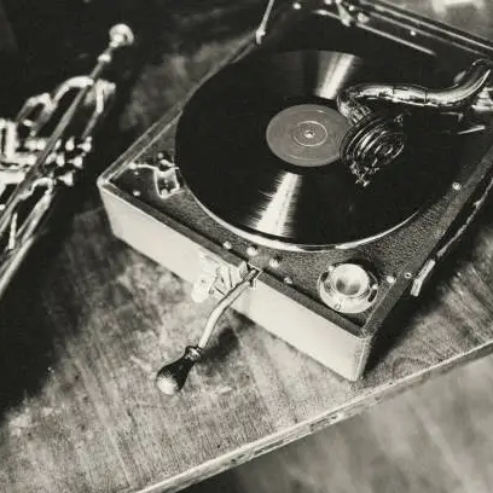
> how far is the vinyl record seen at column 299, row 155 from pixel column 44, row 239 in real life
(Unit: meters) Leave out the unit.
0.279
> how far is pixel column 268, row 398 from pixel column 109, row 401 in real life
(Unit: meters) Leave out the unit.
0.145
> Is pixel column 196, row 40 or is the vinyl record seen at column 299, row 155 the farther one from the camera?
pixel column 196, row 40
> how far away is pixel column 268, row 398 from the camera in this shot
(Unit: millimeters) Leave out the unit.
934
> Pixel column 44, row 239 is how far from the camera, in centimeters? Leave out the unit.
105.3
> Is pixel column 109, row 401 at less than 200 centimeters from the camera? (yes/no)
yes
